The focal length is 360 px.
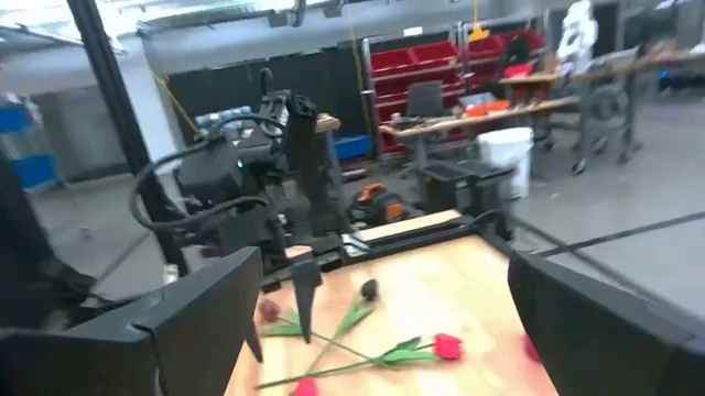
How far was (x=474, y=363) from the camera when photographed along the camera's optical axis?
534mm

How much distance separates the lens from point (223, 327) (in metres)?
0.081

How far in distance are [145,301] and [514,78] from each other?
4.768 metres

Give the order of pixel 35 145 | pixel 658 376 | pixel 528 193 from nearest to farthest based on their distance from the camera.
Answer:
pixel 658 376, pixel 528 193, pixel 35 145

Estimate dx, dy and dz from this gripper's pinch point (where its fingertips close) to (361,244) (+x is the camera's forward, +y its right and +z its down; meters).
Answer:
(0.810, 0.009, 0.097)

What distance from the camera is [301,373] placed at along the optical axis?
22.64 inches

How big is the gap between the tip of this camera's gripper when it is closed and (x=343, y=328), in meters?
0.589

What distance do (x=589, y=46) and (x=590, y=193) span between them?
1.386 metres

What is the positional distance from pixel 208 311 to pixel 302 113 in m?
0.612

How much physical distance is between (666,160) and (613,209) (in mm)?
1397

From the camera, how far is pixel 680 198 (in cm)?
271.0

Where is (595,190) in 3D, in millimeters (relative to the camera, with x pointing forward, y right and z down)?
(3158, 2154, -79)

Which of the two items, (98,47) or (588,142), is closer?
(98,47)

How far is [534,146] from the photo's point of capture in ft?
14.500

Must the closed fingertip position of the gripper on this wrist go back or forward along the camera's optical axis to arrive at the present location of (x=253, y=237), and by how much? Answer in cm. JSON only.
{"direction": "forward", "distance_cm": 24.6}

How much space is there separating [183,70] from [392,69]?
278.2 centimetres

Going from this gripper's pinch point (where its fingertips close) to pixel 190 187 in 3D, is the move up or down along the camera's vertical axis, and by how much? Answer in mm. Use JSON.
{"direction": "up", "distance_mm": 31}

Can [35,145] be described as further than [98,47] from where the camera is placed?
Yes

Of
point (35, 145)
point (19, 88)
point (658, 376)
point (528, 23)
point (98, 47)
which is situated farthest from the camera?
point (528, 23)

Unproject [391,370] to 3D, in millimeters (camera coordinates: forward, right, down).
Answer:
(549, 58, 264)

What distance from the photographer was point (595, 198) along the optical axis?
117.65 inches

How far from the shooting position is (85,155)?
4411mm

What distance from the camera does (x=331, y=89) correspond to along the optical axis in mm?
4722

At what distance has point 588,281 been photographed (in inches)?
3.23

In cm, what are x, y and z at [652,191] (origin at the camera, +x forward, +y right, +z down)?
(292.1, 247.2, -6.5)

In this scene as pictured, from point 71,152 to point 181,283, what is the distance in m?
5.542
